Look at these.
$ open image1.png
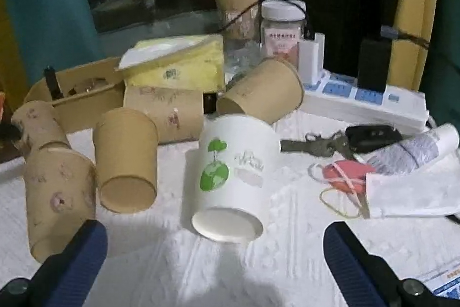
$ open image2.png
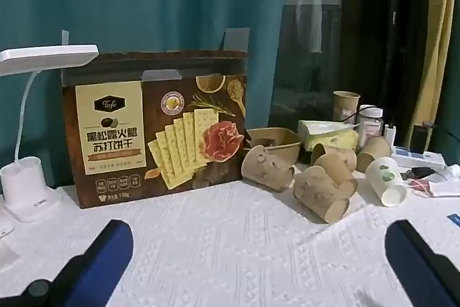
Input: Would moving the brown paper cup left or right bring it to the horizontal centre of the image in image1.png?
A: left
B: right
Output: B
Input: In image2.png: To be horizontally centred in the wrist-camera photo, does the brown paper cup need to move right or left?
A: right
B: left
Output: B
